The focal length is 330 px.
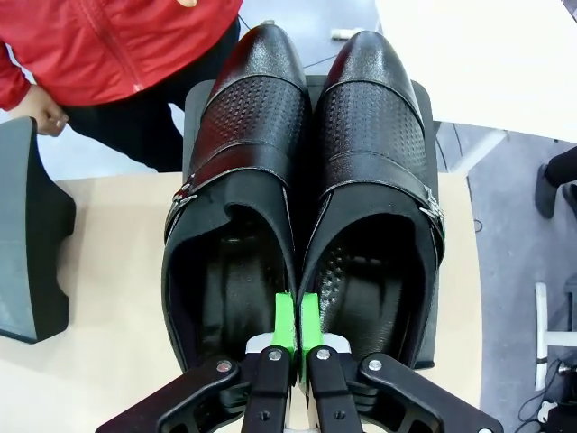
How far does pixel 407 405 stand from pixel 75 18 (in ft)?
1.512

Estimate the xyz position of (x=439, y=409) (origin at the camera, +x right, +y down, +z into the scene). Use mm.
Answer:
(42, 52, 75)

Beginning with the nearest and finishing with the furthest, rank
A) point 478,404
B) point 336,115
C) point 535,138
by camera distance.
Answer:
point 336,115, point 478,404, point 535,138

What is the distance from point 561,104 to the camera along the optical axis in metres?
0.389

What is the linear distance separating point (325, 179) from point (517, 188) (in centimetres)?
150.5

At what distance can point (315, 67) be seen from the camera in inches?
57.60

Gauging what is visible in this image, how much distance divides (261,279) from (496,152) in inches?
60.17

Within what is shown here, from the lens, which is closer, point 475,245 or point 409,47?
point 475,245

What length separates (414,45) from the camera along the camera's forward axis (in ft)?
1.320

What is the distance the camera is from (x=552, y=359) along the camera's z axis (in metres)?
1.032

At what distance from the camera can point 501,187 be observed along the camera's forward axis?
1.240 metres

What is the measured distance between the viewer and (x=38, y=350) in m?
0.312

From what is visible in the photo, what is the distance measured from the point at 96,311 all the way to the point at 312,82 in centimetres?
33.4

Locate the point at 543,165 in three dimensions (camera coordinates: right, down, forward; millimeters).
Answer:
(1243, -281, 1241)

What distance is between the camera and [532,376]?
40.32 inches

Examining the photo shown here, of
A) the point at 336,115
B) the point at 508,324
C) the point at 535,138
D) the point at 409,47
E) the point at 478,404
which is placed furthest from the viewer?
the point at 535,138

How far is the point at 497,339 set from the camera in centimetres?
108.3

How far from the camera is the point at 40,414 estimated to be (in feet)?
0.947

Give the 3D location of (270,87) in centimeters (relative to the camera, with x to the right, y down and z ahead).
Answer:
(-1.1, -7.5, 17.1)

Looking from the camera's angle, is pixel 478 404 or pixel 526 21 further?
pixel 526 21

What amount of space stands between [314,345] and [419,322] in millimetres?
60

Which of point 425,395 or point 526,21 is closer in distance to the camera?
point 425,395

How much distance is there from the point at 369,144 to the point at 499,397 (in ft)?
4.694
